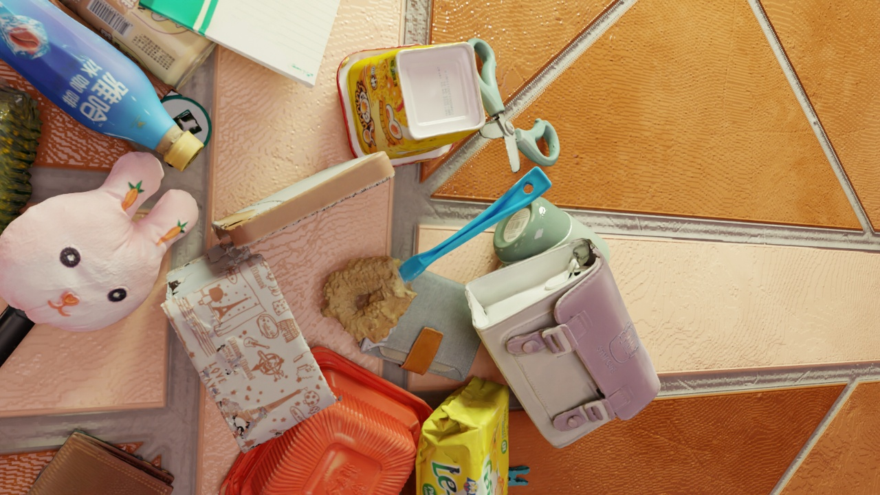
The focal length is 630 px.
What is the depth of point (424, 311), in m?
0.644
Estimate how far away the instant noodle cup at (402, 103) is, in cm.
59.0
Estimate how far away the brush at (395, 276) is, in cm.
60.9
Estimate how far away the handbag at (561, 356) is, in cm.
65.6
